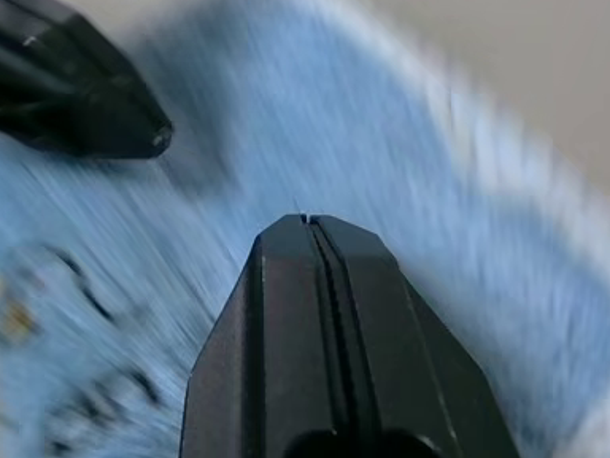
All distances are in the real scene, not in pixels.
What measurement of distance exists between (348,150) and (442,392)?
2.59 inches

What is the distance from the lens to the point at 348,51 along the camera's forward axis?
131 millimetres

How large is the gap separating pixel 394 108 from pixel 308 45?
28 mm

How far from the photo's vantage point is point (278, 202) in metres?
0.12

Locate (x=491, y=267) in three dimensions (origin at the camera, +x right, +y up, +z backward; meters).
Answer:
(0.028, -0.006, -0.100)

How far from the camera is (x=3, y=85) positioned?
0.12 metres

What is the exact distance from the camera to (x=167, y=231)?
12.1 cm

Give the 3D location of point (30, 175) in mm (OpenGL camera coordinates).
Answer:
(-60, 11, -131)

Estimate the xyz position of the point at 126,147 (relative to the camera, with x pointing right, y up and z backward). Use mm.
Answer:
(-37, 17, -126)

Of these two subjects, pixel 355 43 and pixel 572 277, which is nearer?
pixel 572 277

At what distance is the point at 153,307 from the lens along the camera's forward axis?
0.359 feet

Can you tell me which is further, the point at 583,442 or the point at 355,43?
the point at 355,43

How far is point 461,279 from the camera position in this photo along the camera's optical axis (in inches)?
3.98

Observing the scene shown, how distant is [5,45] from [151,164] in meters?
0.04

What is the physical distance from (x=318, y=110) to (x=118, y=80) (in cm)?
4.2

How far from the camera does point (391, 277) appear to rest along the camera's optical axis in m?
0.07

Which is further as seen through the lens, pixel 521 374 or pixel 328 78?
pixel 328 78

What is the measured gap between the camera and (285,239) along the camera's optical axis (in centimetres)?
8.3

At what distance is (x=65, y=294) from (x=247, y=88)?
2.27 inches

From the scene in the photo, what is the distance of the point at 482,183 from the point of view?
4.22 inches

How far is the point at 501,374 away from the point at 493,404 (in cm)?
2.7
